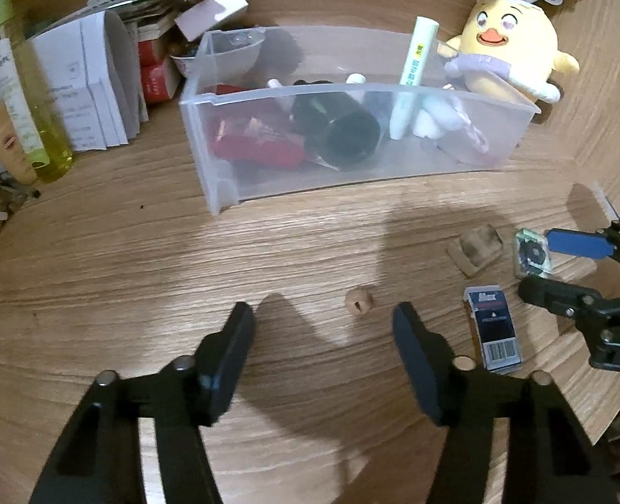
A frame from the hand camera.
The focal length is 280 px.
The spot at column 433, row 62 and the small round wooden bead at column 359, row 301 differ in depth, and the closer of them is the small round wooden bead at column 359, row 301.
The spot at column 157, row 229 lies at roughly 16.1 centimetres from the camera.
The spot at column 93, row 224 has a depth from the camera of 16.0 centimetres.
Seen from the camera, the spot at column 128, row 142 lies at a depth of 21.3 centimetres.
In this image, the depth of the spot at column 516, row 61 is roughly 21.1 centimetres.
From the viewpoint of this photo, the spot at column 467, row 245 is 15.0 centimetres away.
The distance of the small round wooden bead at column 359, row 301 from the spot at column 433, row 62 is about 29.5 centimetres.
